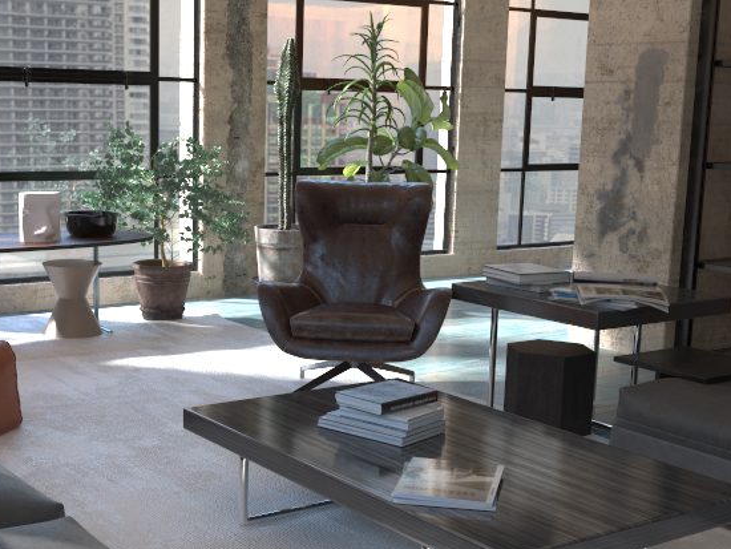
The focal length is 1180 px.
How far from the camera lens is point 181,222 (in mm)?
7819

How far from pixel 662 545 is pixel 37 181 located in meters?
4.81

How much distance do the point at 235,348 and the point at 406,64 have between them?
340 centimetres

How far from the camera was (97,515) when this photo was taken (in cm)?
363

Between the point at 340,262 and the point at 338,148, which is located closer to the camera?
the point at 340,262

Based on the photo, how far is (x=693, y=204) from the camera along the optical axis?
6.20 m

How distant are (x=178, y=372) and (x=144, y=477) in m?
1.60

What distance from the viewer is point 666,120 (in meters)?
6.20

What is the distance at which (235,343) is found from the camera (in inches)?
250

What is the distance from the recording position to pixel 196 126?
7.78m

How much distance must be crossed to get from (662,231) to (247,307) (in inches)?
105

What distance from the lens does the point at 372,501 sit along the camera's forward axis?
9.86ft

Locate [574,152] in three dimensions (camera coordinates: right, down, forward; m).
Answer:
(1.74, -1.02, 10.03)

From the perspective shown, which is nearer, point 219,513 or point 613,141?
point 219,513

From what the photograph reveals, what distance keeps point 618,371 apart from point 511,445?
269cm

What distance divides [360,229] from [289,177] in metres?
2.19

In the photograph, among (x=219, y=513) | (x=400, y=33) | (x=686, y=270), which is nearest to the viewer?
(x=219, y=513)

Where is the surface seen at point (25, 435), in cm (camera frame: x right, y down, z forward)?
(-132, 62, 448)

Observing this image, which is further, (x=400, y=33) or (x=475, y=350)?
(x=400, y=33)

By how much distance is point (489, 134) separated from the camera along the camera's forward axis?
9.33 metres

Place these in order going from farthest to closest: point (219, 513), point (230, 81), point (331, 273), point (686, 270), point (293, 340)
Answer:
point (230, 81), point (686, 270), point (331, 273), point (293, 340), point (219, 513)

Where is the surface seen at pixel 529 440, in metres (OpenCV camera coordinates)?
(0.49, 0.50, 3.56)

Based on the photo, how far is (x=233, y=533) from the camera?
352cm
